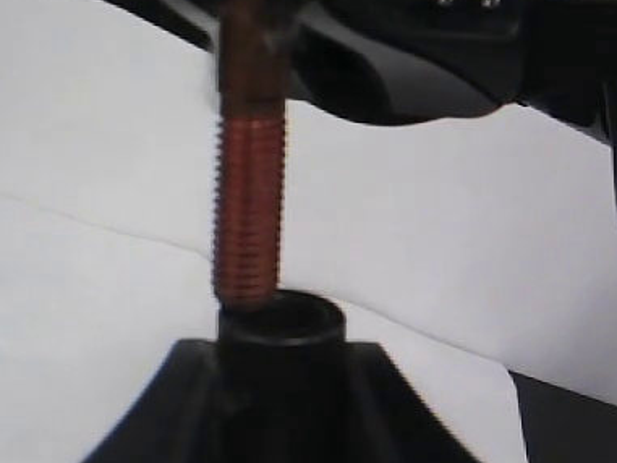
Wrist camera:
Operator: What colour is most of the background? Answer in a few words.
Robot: White or pale grey
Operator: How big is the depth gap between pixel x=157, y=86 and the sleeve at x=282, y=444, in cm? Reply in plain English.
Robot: From the viewpoint, pixel x=157, y=86 is farther than the sleeve at x=282, y=444 by approximately 59.0 centimetres.
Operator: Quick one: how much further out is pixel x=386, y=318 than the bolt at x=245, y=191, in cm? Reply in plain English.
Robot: How much farther pixel x=386, y=318 is than the bolt at x=245, y=191 from the camera: 66.8 centimetres.
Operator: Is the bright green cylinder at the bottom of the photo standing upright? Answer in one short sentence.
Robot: The upright cylinder at the bottom is black, not green.
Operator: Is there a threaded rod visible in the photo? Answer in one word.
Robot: Yes
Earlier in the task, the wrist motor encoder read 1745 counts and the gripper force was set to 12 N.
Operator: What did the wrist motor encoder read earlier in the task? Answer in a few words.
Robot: 1745 counts
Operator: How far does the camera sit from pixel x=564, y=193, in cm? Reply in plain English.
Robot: The camera is separated from pixel x=564, y=193 by 68.4 centimetres.
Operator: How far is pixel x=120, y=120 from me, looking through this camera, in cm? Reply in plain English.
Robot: Along the camera's viewing axis, pixel x=120, y=120 is 71.3 centimetres out.
